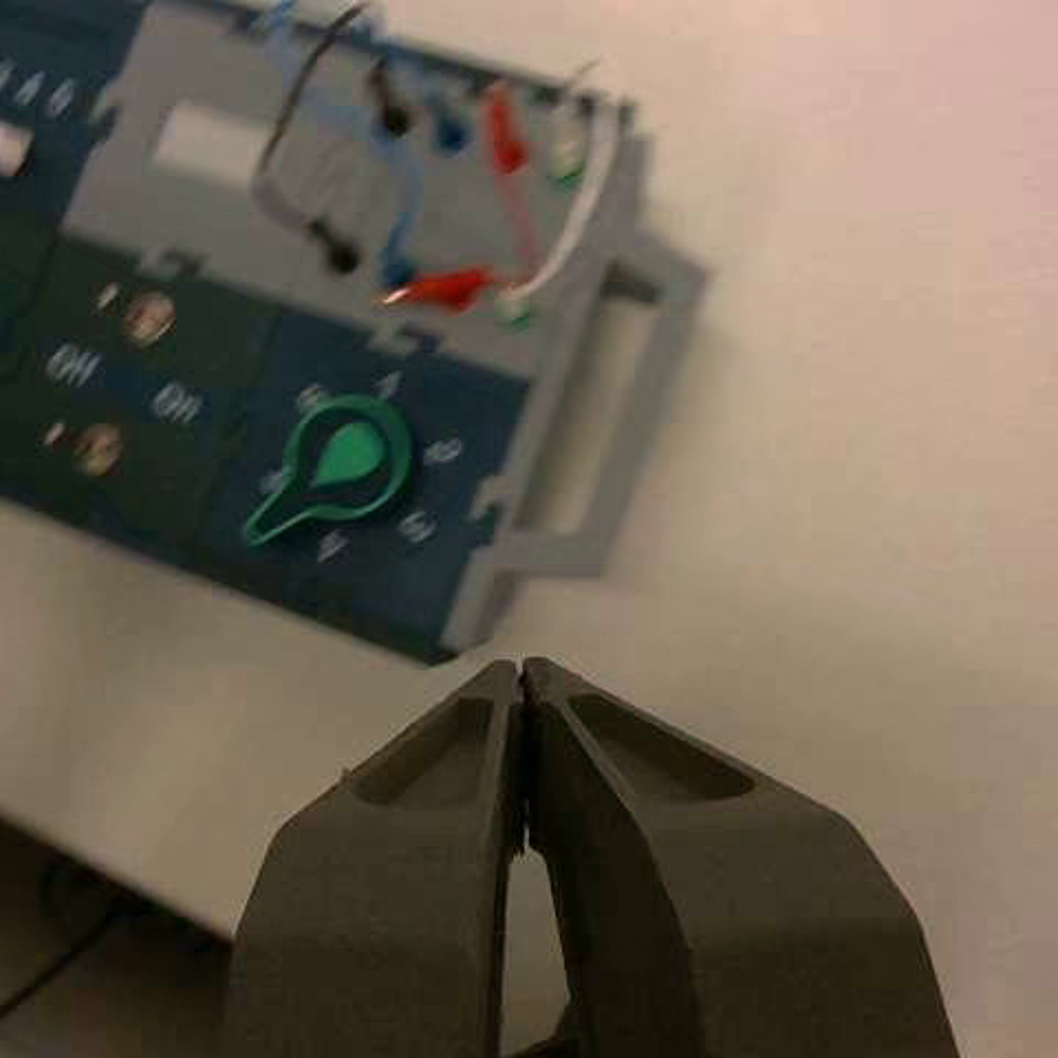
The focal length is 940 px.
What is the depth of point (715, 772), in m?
0.09
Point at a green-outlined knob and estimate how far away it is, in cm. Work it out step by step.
Location: (349, 441)
Edges: (307, 414), (336, 521)
Size in pixels = sqrt((336 - 307)**2 + (521 - 414)**2) = 111 px
Actual size ~ 3.9 cm
Distance from the camera = focal length * actual size / size in pixels = 940 * 3.9 / 111 = 33.0 cm
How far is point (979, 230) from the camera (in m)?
0.40
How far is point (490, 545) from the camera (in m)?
0.33
